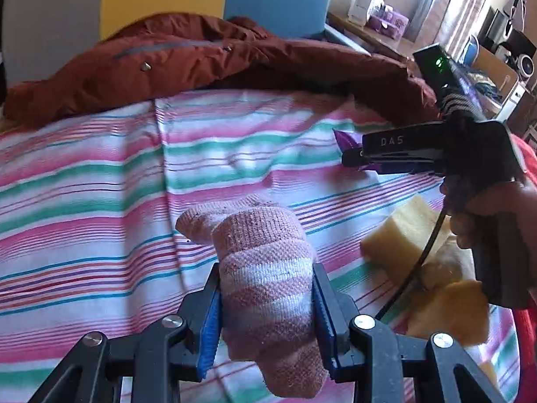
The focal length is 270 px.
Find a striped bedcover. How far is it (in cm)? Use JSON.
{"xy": [69, 209], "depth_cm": 18.9}
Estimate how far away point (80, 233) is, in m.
0.18
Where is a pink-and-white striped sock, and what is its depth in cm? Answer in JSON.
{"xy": [264, 251], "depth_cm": 10.1}
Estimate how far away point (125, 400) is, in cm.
11.6
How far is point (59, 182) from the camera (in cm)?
20.2
